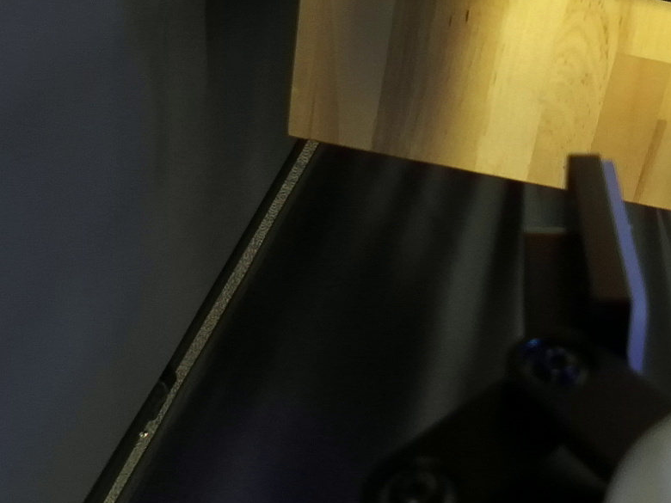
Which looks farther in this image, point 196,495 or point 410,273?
point 410,273

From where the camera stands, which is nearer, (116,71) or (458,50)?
(458,50)

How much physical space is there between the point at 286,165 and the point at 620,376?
94.5cm

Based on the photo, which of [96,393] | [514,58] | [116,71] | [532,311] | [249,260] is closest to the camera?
[532,311]

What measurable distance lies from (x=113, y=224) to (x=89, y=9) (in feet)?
0.514

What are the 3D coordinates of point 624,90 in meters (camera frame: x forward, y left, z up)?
(0.527, -0.173, 0.096)

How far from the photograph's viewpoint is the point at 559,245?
129 mm

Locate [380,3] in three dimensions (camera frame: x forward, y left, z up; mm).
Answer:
(534, -27, 145)

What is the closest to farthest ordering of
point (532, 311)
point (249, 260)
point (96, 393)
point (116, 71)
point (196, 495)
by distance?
point (532, 311)
point (116, 71)
point (96, 393)
point (196, 495)
point (249, 260)

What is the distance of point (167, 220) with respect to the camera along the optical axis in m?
0.728

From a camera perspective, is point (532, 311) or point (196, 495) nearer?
point (532, 311)

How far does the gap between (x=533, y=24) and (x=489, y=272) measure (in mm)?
453

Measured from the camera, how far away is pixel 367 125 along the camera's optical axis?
574 millimetres

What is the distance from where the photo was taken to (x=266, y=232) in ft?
3.197

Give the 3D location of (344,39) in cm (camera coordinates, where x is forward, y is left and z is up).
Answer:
(55.0, -0.6, 12.7)

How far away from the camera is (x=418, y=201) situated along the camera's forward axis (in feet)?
3.388

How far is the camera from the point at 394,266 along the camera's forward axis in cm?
94.7

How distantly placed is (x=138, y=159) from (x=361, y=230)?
1.249ft

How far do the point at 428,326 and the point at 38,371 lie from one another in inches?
15.44

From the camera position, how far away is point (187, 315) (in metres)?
0.833

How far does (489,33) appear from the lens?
52.8 cm

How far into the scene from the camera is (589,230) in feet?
0.387

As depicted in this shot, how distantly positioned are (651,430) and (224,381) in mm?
761
